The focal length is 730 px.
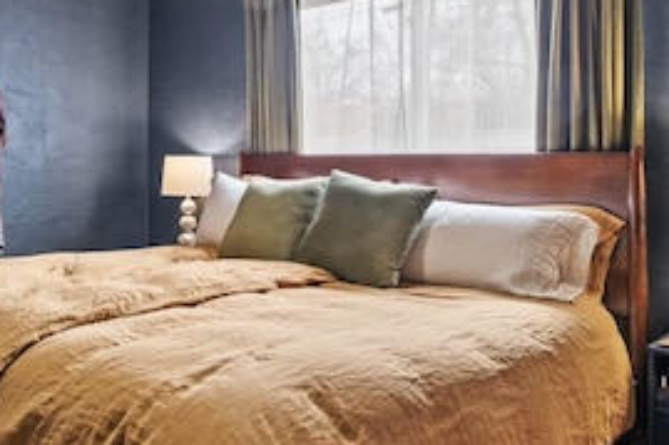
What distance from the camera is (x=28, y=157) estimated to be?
4.22 meters

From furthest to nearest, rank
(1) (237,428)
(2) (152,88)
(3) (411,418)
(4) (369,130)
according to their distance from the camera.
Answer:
(2) (152,88), (4) (369,130), (3) (411,418), (1) (237,428)

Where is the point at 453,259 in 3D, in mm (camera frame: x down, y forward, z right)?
(126, 2873, 408)

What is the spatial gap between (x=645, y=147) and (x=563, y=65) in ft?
1.43

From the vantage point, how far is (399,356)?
1.82m

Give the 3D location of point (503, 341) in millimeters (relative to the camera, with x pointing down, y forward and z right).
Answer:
(309, 2137, 424)

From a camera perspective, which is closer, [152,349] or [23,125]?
[152,349]

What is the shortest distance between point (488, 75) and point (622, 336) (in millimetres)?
1193

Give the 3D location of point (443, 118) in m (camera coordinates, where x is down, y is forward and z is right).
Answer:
(-0.49, 3.56, 0.48)

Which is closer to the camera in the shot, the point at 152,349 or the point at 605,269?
the point at 152,349

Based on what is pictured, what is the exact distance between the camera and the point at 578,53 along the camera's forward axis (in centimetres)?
313

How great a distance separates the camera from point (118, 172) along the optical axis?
481 cm

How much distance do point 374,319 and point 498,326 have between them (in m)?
0.34

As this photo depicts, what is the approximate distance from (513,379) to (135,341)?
0.98 meters

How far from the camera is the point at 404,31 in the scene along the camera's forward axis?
3661mm

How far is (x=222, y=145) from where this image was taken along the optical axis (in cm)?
451

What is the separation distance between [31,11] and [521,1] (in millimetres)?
2774

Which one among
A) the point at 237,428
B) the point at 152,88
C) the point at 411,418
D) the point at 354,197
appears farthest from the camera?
the point at 152,88

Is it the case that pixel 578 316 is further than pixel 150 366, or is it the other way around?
pixel 578 316

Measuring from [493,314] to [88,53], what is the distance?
10.8 feet

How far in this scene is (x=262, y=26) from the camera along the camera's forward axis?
13.7 ft

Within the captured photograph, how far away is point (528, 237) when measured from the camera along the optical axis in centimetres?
279

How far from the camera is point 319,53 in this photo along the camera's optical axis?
13.1 ft
